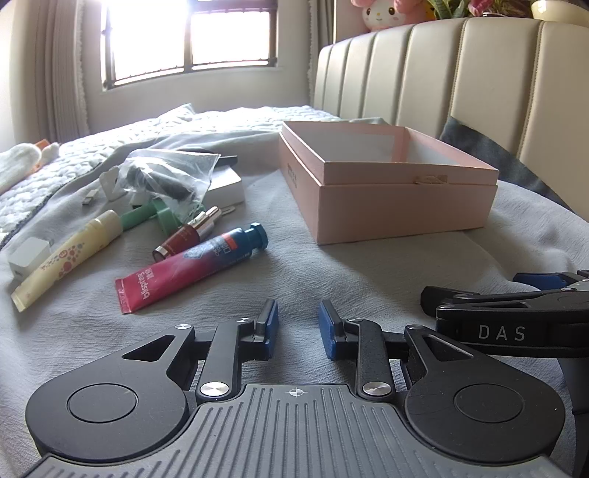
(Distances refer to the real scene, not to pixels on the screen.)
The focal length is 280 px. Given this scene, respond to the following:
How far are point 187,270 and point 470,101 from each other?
521 millimetres

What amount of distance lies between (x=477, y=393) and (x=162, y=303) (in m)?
0.171

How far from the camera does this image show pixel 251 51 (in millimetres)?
1754

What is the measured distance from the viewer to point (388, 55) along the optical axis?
59.4cm

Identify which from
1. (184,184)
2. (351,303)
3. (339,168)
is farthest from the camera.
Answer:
(184,184)

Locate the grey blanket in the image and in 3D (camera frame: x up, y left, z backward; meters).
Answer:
(368,272), at (-0.021, -0.051, -0.187)

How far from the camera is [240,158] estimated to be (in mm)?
366

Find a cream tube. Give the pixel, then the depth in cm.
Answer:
(66, 259), 16.6 cm

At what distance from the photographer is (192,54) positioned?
5.395 feet

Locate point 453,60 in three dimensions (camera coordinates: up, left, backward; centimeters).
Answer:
(36.3, -31.4, -38.9)

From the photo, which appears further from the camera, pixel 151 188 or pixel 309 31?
pixel 309 31

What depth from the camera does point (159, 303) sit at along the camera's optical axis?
16.0cm

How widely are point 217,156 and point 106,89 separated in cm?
230.0

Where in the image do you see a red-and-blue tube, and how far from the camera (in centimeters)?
(191, 266), 17.7 centimeters

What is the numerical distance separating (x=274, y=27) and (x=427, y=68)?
1.813 metres

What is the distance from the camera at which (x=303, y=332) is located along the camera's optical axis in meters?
0.144

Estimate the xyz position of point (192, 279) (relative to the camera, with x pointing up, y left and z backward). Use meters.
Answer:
(-0.025, 0.069, -0.175)

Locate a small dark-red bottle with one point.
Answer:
[184, 239]

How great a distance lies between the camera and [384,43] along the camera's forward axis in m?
0.597

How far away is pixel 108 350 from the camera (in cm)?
12.1

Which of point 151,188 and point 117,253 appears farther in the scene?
point 151,188
